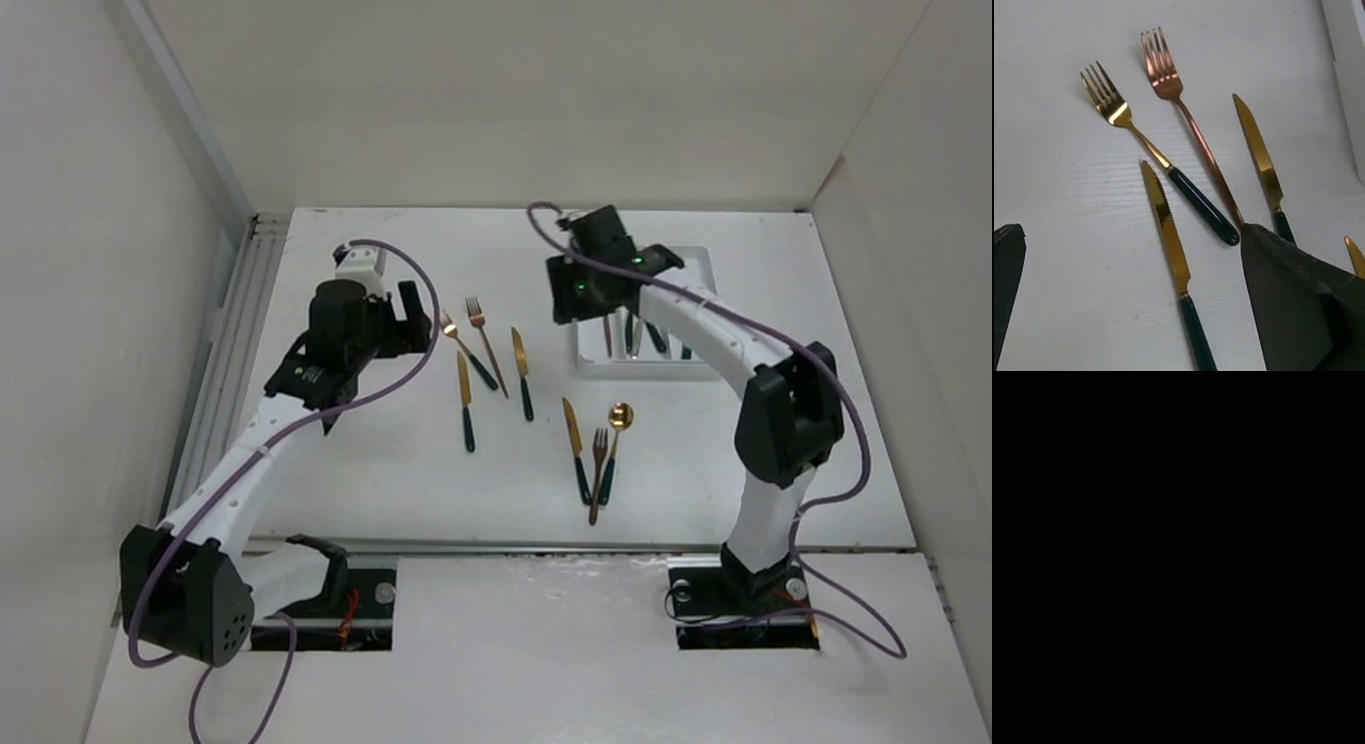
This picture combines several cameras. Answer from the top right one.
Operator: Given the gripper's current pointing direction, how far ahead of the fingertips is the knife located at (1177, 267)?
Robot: Approx. 83 millimeters.
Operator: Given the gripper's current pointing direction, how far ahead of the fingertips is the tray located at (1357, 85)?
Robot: Approx. 241 millimeters.
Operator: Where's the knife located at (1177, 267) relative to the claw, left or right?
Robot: It's right for the knife located at (1177, 267).
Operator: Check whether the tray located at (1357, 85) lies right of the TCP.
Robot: yes
